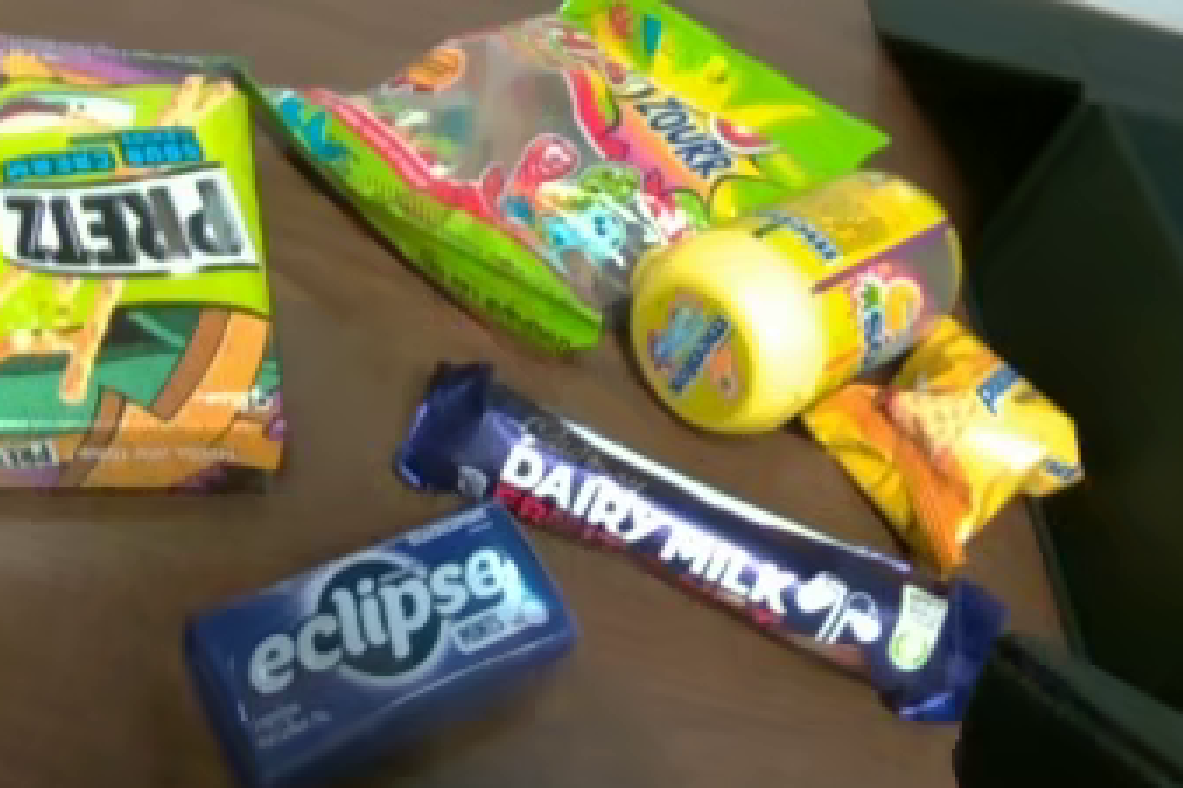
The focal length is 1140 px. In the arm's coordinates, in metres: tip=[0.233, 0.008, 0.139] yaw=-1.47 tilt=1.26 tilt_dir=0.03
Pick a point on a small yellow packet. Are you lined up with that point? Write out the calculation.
Small yellow packet: at (950, 439)
Spot straight below the gripper: below the image
Gap right in the image ≈ 0.162 m
Gap up in the image ≈ 0.139 m
Image right, in the arm's axes = (cos(yaw), sin(yaw)) = (cos(-1.47), sin(-1.47)) = (0.101, -0.995)
Image up, in the arm's axes = (-sin(yaw), cos(yaw)) = (0.995, 0.101)
Move = gap right · image right + gap up · image up = 0.162 · (0.101, -0.995) + 0.139 · (0.995, 0.101) = (0.155, -0.147) m
Target = tip + move = (0.233, 0.008) + (0.155, -0.147) = (0.388, -0.139) m
Length of the move = √(0.155² + (-0.147)²) = 0.214 m
Lined up (within 0.02 m)? 0.214 ≥ 0.02, so no
